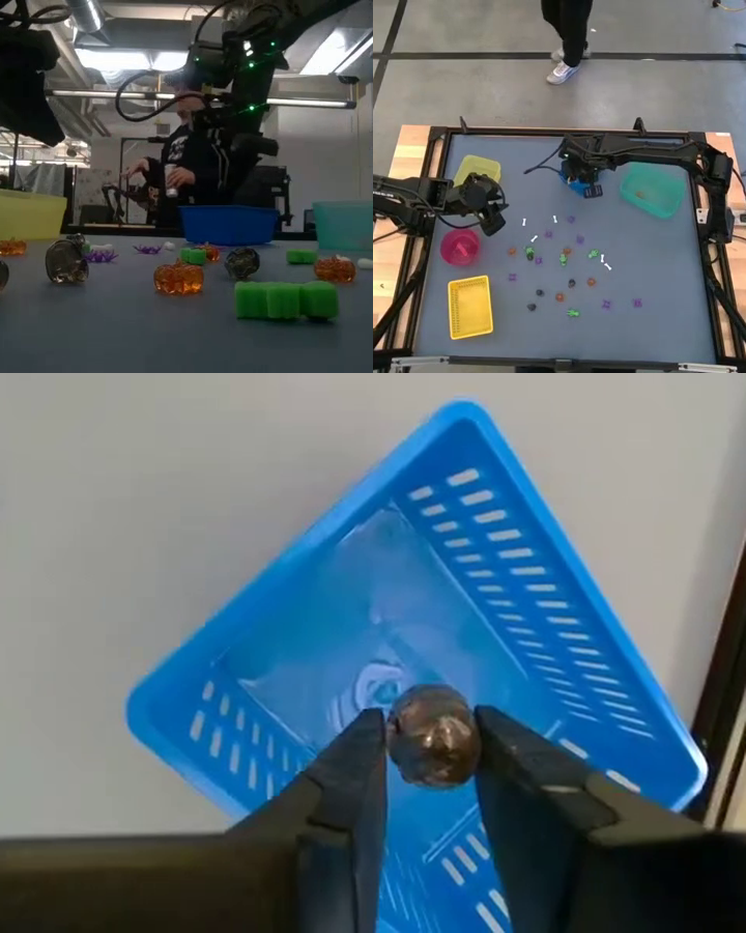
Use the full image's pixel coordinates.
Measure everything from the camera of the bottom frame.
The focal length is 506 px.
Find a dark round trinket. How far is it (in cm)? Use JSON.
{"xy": [430, 736], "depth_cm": 9.4}
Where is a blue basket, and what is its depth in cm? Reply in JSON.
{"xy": [506, 558], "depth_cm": 15.8}
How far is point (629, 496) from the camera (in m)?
0.207
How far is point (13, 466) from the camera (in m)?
0.142
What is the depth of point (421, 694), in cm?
10.2
